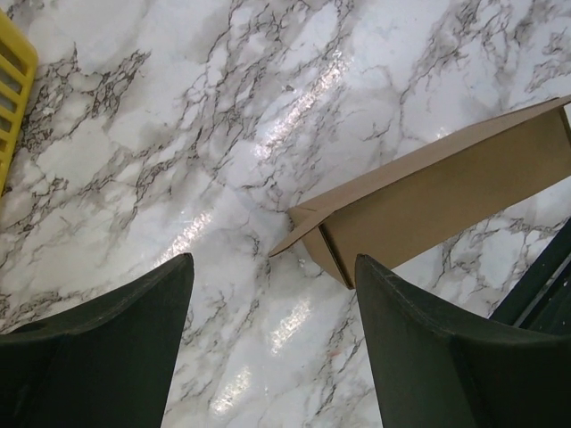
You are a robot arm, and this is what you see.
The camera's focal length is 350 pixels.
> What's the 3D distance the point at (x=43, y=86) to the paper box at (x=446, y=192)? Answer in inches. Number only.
12.2
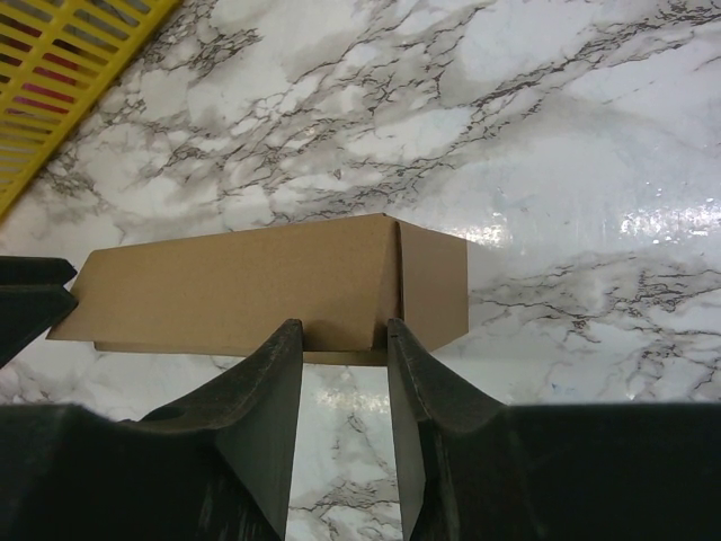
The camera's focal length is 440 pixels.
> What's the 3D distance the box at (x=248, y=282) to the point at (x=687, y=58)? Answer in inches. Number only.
8.3
